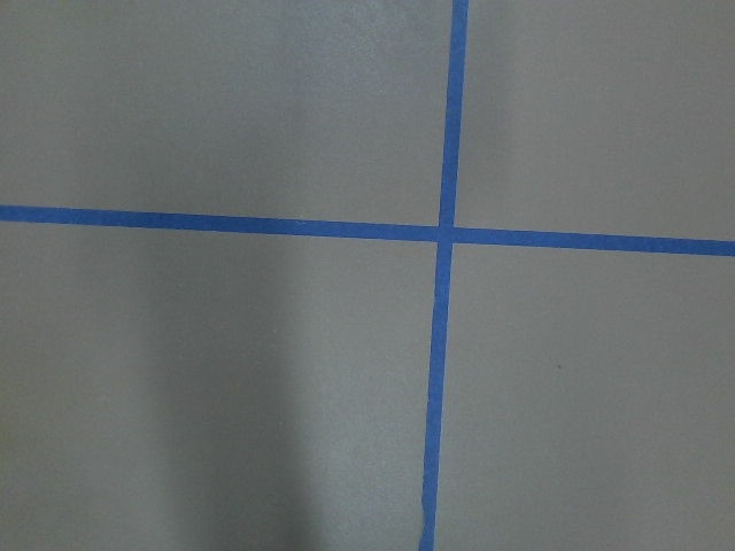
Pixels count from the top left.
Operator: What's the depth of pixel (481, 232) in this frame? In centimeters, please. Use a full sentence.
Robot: In this image, the depth of pixel (481, 232) is roughly 34.6 cm.
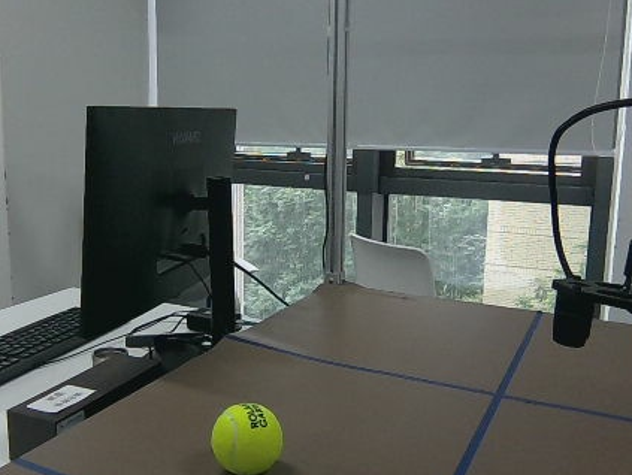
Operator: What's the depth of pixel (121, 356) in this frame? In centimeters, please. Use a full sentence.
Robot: In this image, the depth of pixel (121, 356) is roughly 106.9 cm.
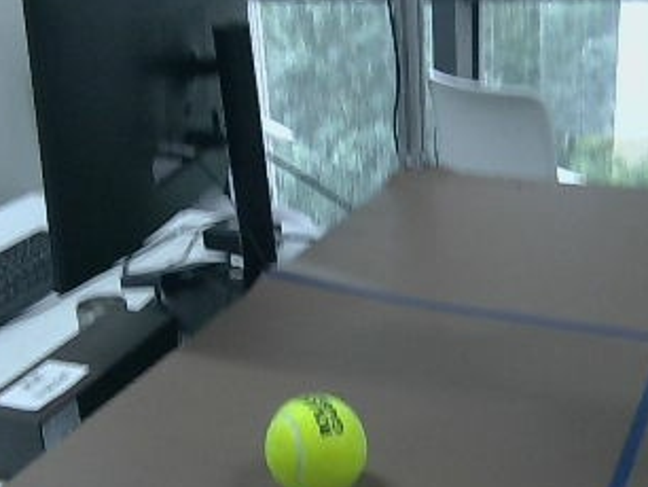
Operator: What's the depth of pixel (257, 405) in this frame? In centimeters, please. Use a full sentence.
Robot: In this image, the depth of pixel (257, 405) is roughly 85.5 cm.
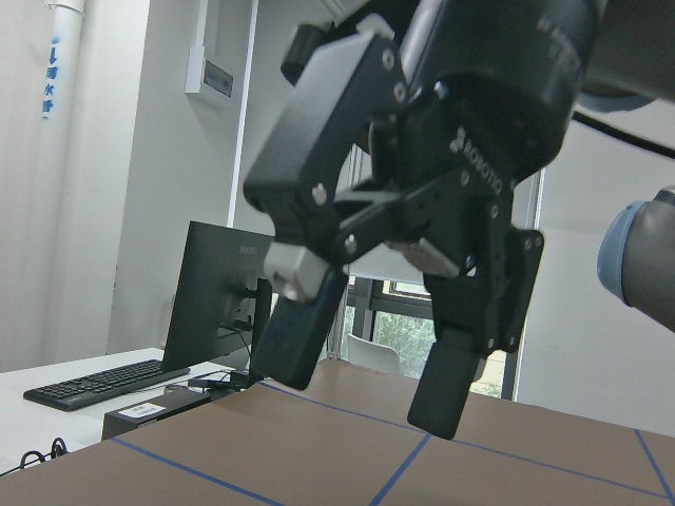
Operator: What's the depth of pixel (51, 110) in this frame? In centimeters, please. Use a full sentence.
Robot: In this image, the depth of pixel (51, 110) is roughly 246.8 cm.
